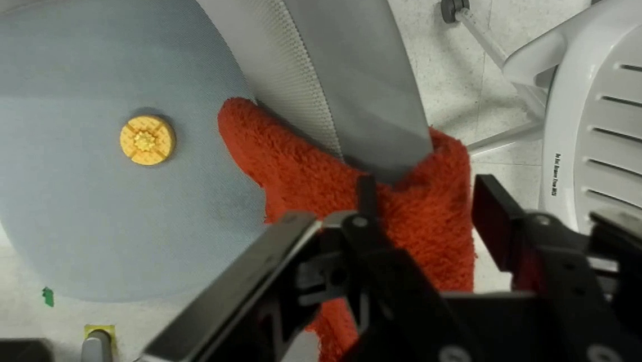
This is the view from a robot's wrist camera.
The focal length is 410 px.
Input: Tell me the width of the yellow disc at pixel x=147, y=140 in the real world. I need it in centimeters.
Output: 7.5cm
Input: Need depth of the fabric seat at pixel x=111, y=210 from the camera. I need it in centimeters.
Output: 62.7cm
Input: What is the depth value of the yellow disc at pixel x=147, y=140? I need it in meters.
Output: 0.593m
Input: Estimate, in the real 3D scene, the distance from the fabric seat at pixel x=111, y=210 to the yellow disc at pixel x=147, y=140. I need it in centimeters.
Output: 13.1cm
